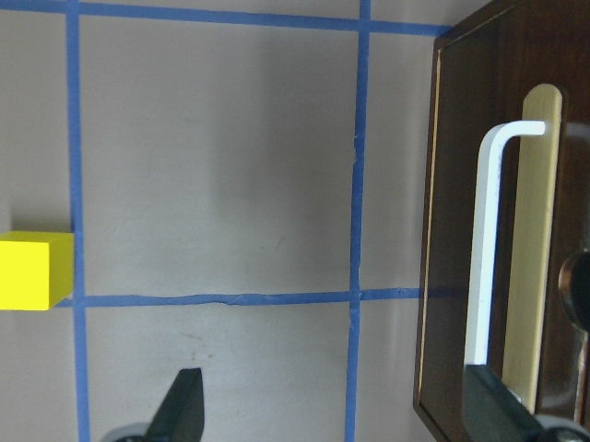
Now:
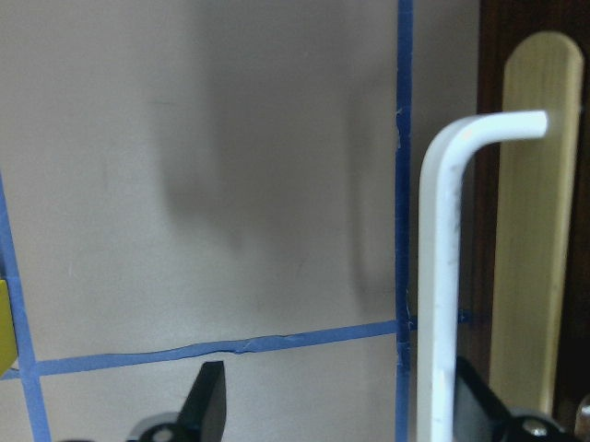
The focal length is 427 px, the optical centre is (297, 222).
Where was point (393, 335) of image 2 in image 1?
[347, 303]
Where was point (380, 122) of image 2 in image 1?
[342, 143]
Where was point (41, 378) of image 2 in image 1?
[86, 308]
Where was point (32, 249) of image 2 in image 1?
[93, 213]
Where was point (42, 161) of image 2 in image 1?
[108, 153]
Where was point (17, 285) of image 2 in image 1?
[80, 238]
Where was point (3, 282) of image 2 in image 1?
[72, 235]
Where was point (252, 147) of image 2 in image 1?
[250, 154]
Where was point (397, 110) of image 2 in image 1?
[355, 136]
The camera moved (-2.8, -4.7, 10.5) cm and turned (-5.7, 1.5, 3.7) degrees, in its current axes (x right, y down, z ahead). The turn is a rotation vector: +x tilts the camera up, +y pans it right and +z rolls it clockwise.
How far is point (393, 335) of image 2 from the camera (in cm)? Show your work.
Same point in image 1: (347, 303)
Lens distortion: small
With the camera's turn undone = (347, 303) rotated by (5.7, -1.5, -3.7) degrees = (339, 257)
Shift in y = 257 - 335 = -78 px
Pixels from centre = 257 - 222 = 35 px
Depth = (focal length × move down - pixels from centre × move ahead) / shift = (427 × (-4.7) - 35 × 10.5) / (-78) = (-2006.9 - 367.5) / (-78) = -2374.4 / (-78) = 30.4 cm
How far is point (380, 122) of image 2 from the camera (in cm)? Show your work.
Same point in image 1: (342, 143)
Lens distortion: small
With the camera's turn undone = (342, 143) rotated by (5.7, -1.5, -3.7) degrees = (325, 96)
Shift in x = 325 - 380 = -55 px
Pixels from centre = 325 - 297 = 28 px
Depth = (focal length × move right - pixels from centre × move ahead) / shift = (427 × (-2.8) - 28 × 10.5) / (-55) = (-1195.6 - 294) / (-55) = -1489.6 / (-55) = 27.1 cm
